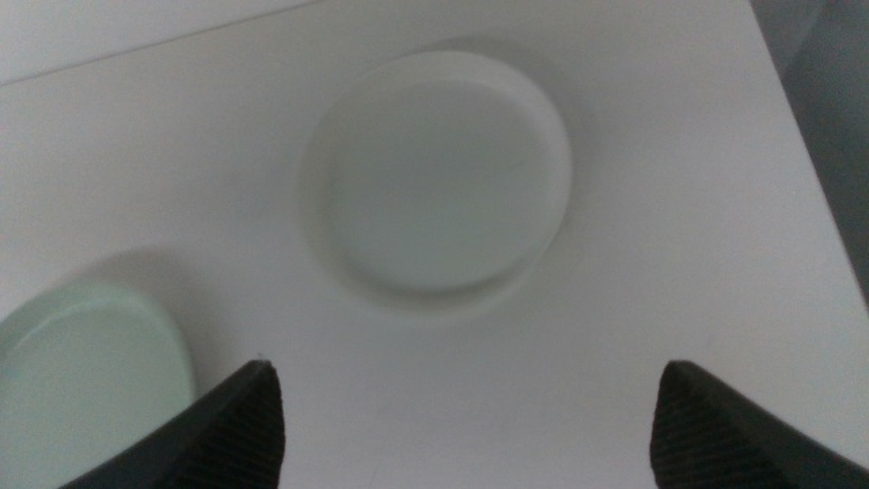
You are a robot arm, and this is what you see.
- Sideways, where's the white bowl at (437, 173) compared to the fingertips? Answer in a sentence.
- It comes to 0.4 centimeters left.
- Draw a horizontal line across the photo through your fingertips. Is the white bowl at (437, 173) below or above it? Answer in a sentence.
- In the photo, the white bowl at (437, 173) is above the fingertips.
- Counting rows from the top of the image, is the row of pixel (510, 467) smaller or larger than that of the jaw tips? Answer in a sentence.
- The row number is larger for pixel (510, 467).
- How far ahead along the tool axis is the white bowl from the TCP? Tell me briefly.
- Looks like 30.7 centimeters.
